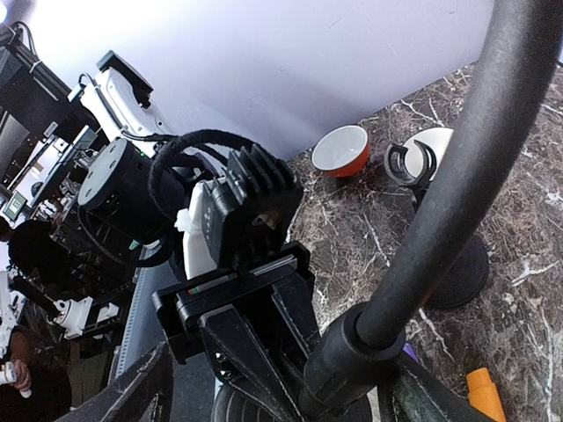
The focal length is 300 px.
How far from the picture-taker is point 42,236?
2311mm

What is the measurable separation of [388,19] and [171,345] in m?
0.694

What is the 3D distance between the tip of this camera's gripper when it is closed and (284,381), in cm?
4.4

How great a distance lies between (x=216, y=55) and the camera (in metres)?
0.593

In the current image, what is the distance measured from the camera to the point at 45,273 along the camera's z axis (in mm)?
2178

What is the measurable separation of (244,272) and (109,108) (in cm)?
27.9

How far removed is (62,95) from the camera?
598mm

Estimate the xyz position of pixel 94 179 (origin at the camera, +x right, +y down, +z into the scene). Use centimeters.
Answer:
(-12.2, -2.2, 18.0)

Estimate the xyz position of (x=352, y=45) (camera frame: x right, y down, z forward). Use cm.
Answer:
(17.4, -36.6, 57.9)

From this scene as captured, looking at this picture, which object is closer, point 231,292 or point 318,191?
point 231,292

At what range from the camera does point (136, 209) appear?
0.598 ft

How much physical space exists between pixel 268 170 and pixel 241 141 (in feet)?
0.073

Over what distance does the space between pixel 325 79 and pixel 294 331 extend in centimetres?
62.0

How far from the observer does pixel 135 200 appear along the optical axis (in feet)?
0.587

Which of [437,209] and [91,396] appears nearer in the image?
[437,209]

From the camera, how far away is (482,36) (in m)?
0.529

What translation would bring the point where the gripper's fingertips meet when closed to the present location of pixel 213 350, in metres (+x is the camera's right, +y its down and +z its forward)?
(-0.032, 0.022, 0.053)

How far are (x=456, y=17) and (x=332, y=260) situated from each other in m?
0.624

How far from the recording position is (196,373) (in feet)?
1.591

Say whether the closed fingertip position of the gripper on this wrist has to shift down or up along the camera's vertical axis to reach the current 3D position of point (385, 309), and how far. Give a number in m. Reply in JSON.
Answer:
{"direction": "up", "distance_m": 0.031}

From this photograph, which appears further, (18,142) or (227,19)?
(18,142)

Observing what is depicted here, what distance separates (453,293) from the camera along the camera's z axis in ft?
1.013

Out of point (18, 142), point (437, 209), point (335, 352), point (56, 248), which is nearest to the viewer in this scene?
point (437, 209)

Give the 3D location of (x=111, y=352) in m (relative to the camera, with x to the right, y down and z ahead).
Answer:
(-0.452, 0.393, 0.696)

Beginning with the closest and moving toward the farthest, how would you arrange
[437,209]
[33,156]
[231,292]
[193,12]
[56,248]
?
[437,209], [231,292], [193,12], [56,248], [33,156]

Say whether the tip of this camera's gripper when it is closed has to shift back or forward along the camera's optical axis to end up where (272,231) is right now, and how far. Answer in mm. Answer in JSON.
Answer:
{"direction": "forward", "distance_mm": 36}

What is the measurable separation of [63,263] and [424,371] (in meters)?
3.288
